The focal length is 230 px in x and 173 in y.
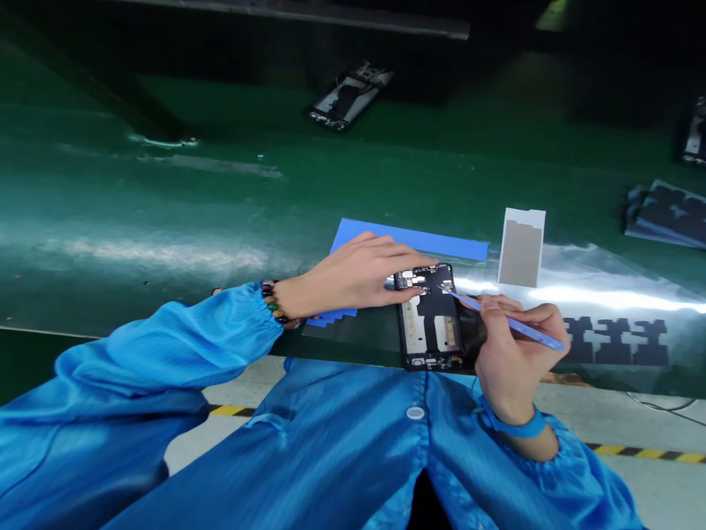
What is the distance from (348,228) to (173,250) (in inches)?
8.99

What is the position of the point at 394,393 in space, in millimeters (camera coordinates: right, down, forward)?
(52, 210, 281)

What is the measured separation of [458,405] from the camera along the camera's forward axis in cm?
26.3

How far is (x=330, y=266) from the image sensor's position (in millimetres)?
235

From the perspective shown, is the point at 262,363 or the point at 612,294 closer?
the point at 612,294

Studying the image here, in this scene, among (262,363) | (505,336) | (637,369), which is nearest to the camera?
(505,336)

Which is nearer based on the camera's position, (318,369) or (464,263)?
(464,263)

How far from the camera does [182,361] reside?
8.44 inches

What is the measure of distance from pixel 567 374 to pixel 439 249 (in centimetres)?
26.3

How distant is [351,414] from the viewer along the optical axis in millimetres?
242

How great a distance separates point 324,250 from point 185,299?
19.0 centimetres

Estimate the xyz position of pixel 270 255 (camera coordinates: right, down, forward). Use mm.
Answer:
(-105, -16, 304)

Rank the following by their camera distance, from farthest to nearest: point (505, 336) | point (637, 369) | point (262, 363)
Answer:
point (262, 363) → point (637, 369) → point (505, 336)

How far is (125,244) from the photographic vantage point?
0.32 meters

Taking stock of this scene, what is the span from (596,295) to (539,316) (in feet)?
0.53

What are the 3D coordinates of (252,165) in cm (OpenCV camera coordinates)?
(-13.7, -18.2, 32.5)

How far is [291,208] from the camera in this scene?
31.6cm

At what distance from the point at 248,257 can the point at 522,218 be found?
1.227 ft

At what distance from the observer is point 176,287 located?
12.02 inches

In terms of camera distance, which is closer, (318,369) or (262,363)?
(318,369)

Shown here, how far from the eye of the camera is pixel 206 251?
310mm

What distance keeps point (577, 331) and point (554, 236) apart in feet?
0.54

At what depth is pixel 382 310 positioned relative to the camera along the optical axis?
28.8cm
